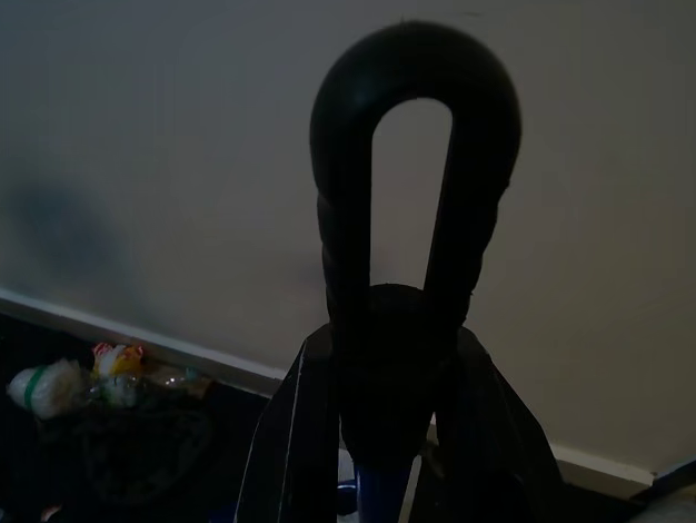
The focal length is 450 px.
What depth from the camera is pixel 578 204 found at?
1.047 feet

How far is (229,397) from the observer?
0.740 meters

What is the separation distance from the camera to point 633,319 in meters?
0.389

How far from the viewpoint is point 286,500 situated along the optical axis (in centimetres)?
6.2

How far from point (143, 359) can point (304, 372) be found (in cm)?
77.2

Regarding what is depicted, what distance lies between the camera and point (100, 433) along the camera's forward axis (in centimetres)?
67.7

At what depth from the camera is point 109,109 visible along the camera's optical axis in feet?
1.243

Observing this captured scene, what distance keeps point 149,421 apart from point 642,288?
674mm

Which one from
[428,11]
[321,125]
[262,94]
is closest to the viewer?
[321,125]

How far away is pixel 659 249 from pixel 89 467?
748 millimetres

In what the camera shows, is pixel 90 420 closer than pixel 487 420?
No

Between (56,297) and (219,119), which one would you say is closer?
(219,119)

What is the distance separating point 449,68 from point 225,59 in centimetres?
30.4

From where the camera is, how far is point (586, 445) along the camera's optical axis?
1.898 feet

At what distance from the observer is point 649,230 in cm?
31.9

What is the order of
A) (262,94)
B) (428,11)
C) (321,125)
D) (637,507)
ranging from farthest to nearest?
(637,507) > (262,94) > (428,11) > (321,125)

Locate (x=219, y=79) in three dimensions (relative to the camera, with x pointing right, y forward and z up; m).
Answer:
(-0.095, 0.326, 0.133)

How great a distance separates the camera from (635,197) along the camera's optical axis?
30.4 cm

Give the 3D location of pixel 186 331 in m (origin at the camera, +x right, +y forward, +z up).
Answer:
(-0.246, 0.678, -0.105)

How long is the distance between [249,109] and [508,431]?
12.49 inches

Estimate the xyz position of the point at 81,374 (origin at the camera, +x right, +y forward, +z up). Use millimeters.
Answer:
(-439, 736, -186)

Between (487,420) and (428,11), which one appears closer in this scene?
(487,420)

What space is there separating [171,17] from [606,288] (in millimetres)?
388
